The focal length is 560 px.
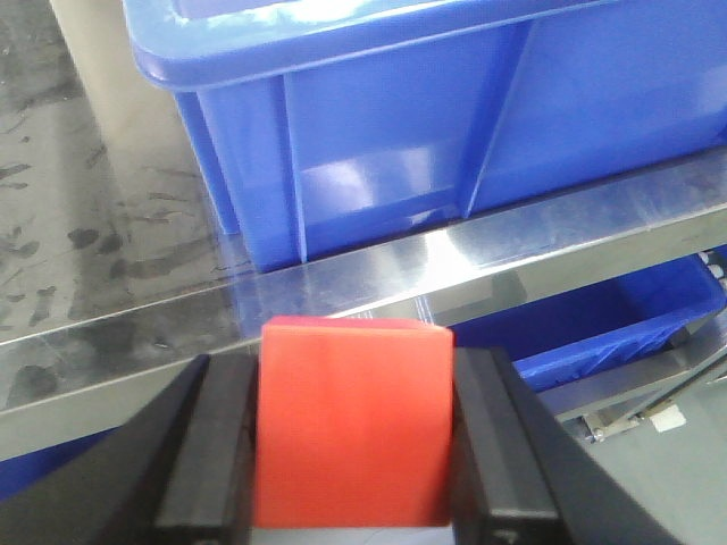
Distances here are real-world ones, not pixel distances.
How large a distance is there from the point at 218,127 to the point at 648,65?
20.7 centimetres

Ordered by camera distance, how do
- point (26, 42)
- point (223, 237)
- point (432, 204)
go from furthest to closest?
point (26, 42), point (223, 237), point (432, 204)

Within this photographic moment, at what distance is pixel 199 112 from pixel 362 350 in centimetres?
16.6

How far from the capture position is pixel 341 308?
293 millimetres

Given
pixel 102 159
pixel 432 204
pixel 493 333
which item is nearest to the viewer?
pixel 432 204

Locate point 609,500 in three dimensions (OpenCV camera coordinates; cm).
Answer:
(3.3, 3.2, 7.1)

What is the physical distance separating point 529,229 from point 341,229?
0.360 feet

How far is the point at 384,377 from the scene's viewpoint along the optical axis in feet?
0.316

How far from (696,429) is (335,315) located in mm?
1194

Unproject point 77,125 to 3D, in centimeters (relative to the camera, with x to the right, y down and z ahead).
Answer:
(-18.5, -8.6, 38.6)

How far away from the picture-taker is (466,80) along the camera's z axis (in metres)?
0.239

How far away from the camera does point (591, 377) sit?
791 millimetres

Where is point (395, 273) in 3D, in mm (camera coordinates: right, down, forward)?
(26, 13, 305)

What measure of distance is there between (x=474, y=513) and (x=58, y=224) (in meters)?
0.328

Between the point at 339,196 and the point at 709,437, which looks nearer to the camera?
the point at 339,196

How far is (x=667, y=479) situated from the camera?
3.653ft

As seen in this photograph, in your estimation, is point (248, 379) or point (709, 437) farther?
point (709, 437)

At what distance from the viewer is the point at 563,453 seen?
81 mm

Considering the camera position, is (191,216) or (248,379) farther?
(191,216)

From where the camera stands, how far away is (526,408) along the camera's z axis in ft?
0.301

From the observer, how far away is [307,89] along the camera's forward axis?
0.218 m

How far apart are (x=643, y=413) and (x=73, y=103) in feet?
3.529

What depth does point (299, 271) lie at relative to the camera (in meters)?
0.304
